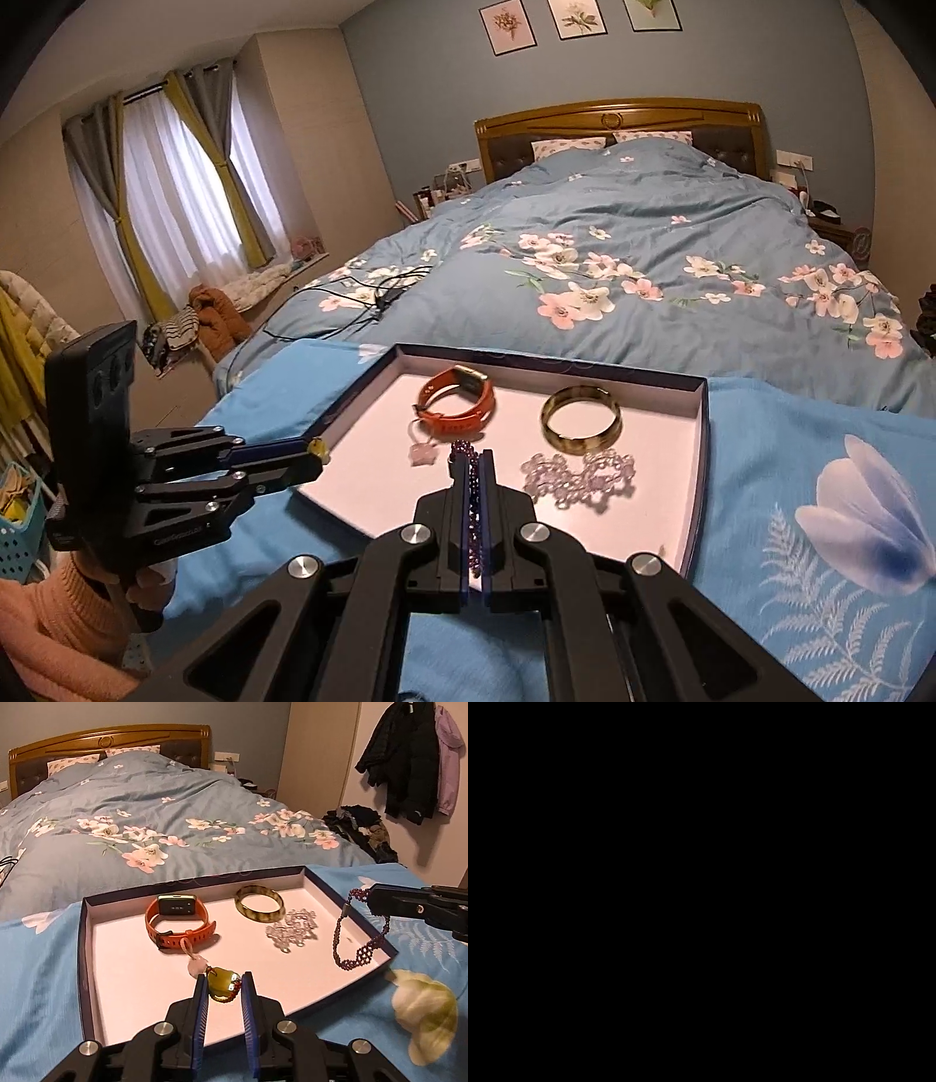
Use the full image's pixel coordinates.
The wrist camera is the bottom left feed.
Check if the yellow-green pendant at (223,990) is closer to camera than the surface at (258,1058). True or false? False
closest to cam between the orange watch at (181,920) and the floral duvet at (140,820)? orange watch
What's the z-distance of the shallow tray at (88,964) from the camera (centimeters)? 18.5
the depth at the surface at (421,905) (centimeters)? 12.8
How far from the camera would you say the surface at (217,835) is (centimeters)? 77.5
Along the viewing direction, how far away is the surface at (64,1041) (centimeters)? 12.9
